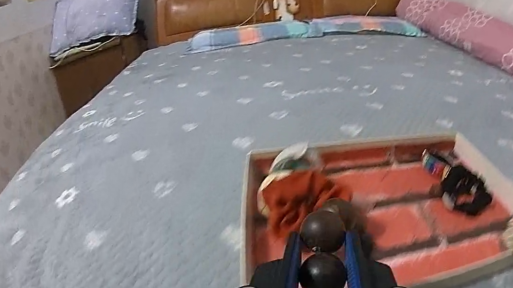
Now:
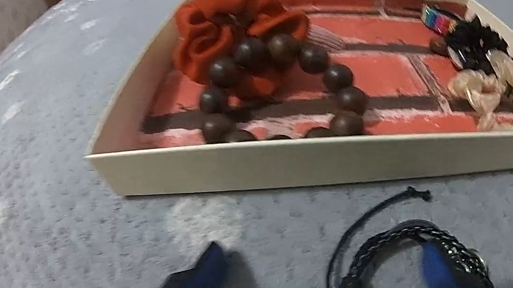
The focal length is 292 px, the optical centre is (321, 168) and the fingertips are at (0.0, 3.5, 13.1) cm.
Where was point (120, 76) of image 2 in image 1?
[211, 231]
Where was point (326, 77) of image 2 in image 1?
[370, 241]
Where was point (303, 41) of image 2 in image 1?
[350, 211]
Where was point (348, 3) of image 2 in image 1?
[368, 156]
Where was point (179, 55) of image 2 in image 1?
[273, 226]
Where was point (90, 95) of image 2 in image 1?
[187, 244]
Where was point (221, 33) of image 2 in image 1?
[299, 212]
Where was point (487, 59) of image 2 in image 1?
[471, 193]
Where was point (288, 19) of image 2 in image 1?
[335, 191]
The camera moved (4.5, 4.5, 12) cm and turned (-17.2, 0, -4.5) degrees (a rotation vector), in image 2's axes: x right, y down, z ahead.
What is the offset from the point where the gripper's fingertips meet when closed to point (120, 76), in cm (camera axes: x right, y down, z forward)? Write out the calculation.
Match in image 1: (211, 231)
Lens distortion: too large to triangulate
Depth by eye ≈ 20.4 cm
Right of the camera ≈ -18.0 cm
Down from the camera ≈ -8.2 cm
Offset = (right, down, depth) - fingertips = (-18.0, -8.2, 20.4) - (0.0, 3.5, 13.1) = (-18.0, -11.7, 7.3) cm
Between the fingers? no
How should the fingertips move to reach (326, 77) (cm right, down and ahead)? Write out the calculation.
Match in image 1: (370, 241)
Lens distortion: too large to triangulate
Depth by eye ≈ 16.7 cm
Right of the camera ≈ 0.2 cm
Down from the camera ≈ -5.4 cm
Offset = (right, down, depth) - fingertips = (0.2, -5.4, 16.7) - (0.0, 3.5, 13.1) = (0.2, -8.9, 3.6) cm
Between the fingers? no
